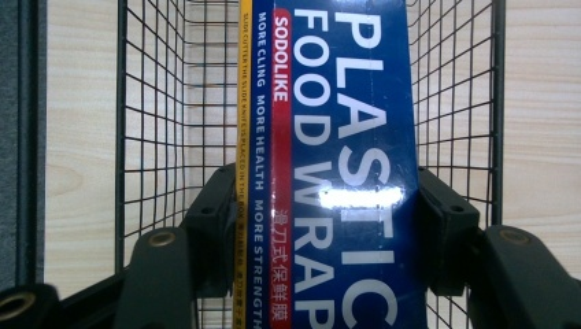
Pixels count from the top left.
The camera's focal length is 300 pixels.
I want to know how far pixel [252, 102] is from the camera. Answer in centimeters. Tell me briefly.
Looking through the camera, pixel [252, 102] is about 7.0 centimeters away.
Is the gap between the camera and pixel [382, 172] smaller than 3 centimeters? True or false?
False
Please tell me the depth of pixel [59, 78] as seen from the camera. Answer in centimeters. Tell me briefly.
The estimated depth of pixel [59, 78] from the camera is 18.5 centimeters.
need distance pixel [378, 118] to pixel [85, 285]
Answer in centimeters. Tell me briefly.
From pixel [378, 118] to pixel [85, 285] it is 21.0 centimeters.
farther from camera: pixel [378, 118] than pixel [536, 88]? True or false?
False
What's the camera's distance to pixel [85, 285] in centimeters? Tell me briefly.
The camera is separated from pixel [85, 285] by 18.7 centimeters.
